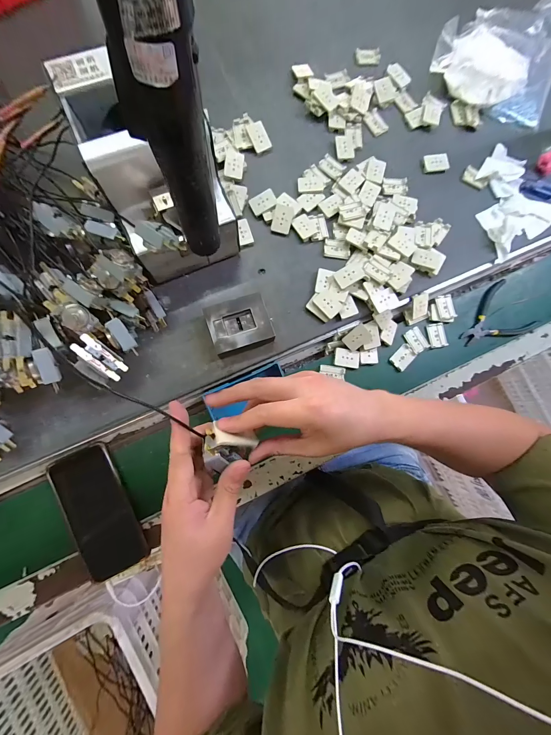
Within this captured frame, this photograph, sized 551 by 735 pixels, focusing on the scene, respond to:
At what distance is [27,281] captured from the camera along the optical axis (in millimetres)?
328

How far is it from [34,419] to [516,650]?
0.501 metres

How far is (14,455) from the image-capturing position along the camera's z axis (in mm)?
362

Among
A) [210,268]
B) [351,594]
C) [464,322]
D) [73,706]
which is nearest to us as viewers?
[351,594]

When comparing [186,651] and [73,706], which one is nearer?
[186,651]

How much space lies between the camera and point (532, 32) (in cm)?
49.4

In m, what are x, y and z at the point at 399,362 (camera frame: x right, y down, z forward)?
(0.189, -0.007, 0.448)

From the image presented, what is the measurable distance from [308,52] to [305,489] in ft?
2.307

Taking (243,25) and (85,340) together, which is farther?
(243,25)

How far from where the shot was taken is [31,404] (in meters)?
0.360

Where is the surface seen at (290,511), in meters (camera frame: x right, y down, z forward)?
(0.024, 0.232, 0.472)

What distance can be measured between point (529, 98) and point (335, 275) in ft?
1.475

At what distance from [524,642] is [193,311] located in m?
0.437

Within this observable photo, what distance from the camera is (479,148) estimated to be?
46.0 centimetres

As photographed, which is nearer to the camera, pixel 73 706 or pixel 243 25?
pixel 243 25

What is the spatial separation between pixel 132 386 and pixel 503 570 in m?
0.424

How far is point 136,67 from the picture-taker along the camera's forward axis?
0.452 ft

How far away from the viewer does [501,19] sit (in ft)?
1.590

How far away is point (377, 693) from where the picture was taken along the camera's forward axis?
20.4 cm

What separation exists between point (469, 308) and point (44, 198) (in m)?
0.598

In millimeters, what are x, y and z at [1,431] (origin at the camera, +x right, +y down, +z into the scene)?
(-312, 73, 332)

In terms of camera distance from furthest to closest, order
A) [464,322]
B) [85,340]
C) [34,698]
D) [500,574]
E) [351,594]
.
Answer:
[34,698], [464,322], [85,340], [351,594], [500,574]

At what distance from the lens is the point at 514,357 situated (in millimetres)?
464
